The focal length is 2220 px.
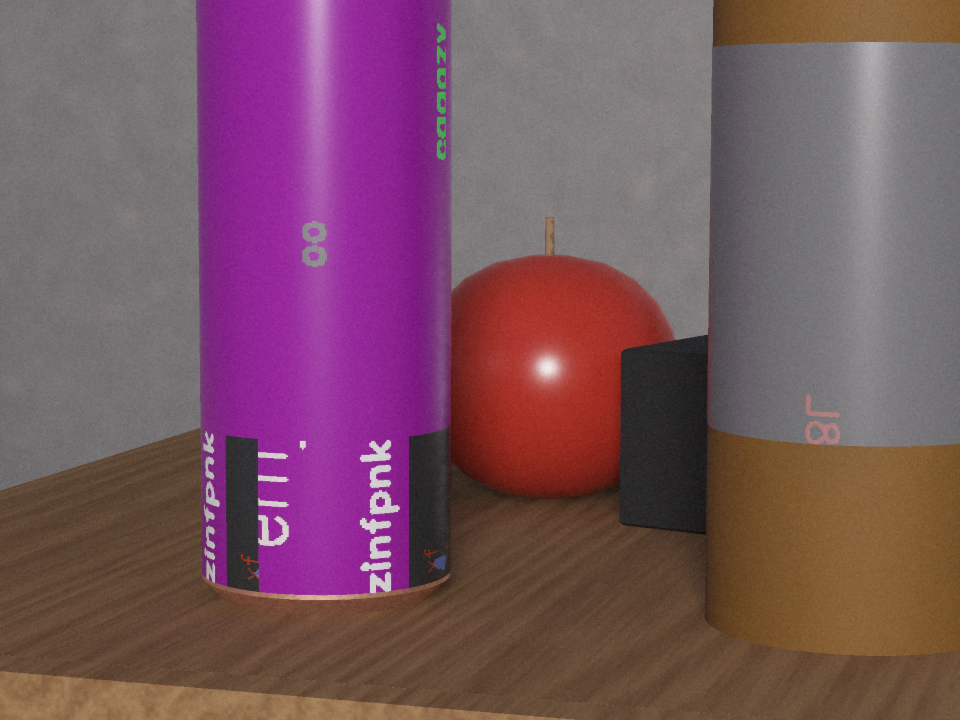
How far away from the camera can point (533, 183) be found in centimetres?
354.5

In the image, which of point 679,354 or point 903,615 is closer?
point 903,615

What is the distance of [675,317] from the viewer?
3.493 m

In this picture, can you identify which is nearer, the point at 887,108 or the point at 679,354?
the point at 887,108

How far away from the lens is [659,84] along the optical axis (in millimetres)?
3464

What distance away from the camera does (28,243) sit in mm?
3844

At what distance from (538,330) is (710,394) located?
126 mm

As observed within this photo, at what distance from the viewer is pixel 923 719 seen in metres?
0.375

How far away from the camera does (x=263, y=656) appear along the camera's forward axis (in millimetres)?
418

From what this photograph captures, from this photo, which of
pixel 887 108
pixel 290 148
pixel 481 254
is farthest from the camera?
pixel 481 254

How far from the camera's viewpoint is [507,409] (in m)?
0.562

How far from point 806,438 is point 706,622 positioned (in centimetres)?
5.0

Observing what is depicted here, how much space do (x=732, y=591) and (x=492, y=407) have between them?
0.142 m

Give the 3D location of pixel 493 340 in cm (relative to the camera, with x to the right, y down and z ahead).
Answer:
(0.3, -0.5, 56.4)

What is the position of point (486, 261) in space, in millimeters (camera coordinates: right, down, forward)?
(10, -159, 3583)

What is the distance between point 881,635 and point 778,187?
0.087 m

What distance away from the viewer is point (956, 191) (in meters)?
0.413

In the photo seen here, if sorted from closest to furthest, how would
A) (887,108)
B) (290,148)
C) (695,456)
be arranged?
(887,108)
(290,148)
(695,456)

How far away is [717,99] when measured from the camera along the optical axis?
43.3 cm

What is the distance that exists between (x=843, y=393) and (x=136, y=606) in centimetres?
15.3

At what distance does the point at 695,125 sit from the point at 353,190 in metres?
3.051

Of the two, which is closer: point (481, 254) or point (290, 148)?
point (290, 148)

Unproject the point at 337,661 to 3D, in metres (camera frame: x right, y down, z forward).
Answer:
(-0.027, 0.056, 0.414)
